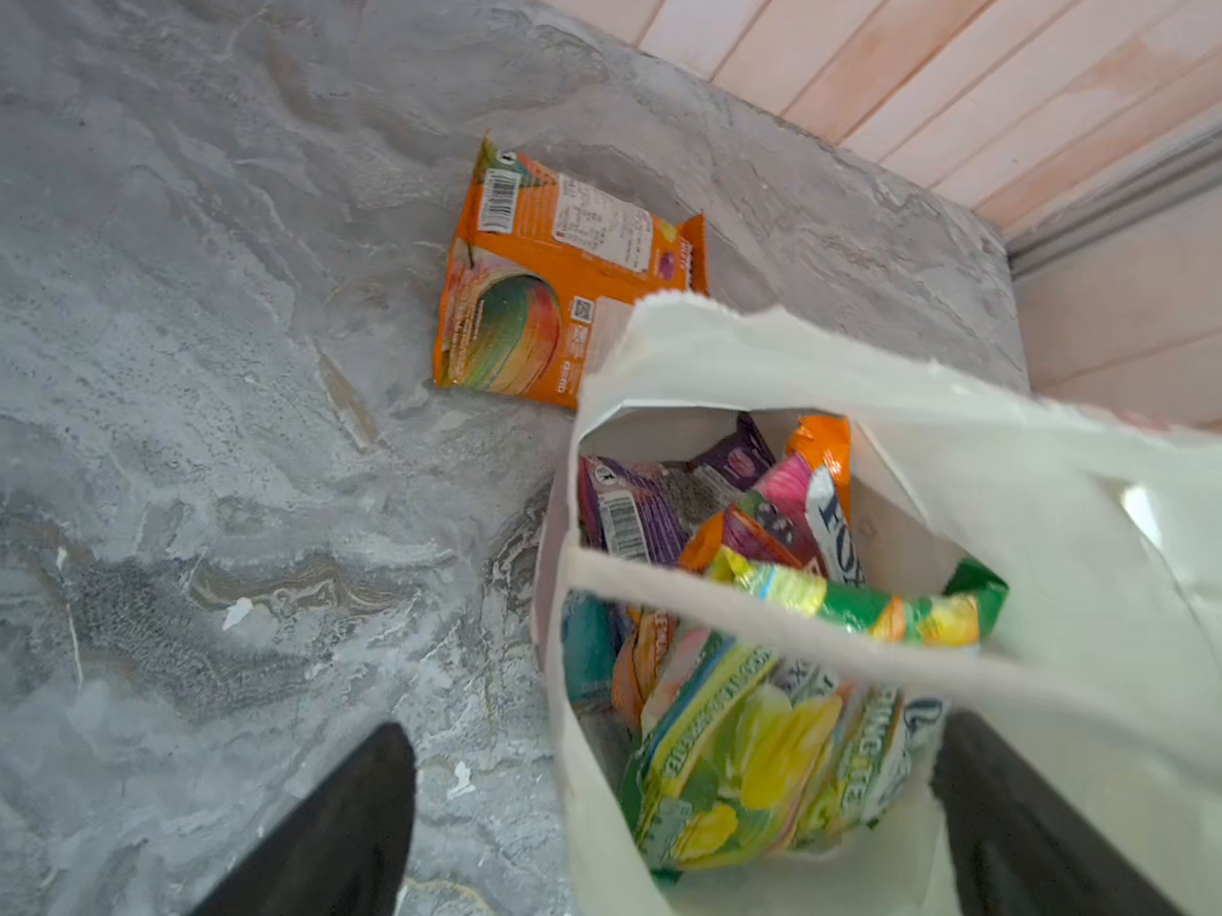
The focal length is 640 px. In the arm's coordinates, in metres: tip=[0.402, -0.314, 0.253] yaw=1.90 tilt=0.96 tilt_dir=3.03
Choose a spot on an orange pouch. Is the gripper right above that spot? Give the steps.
Orange pouch: pixel (557, 255)
Going straight down, the gripper lands at: (403, 677)
Gap right in the image ≈ 0.042 m
Gap up in the image ≈ 0.194 m
Image right, in the arm's axes = (cos(yaw), sin(yaw)) = (cos(1.90), sin(1.90)) = (-0.323, 0.946)
Image up, in the arm's axes = (-sin(yaw), cos(yaw)) = (-0.946, -0.323)
Move = gap right × image right + gap up × image up = 0.042 × (-0.323, 0.946) + 0.194 × (-0.946, -0.323) = (-0.197, -0.023) m
Goal = tip + move = (0.402, -0.314) + (-0.197, -0.023) = (0.205, -0.337) m
Distance to move = √((-0.197)² + (-0.023)²) = 0.198 m
Lined up (within 0.02 m)? 0.198 ≥ 0.02, so no
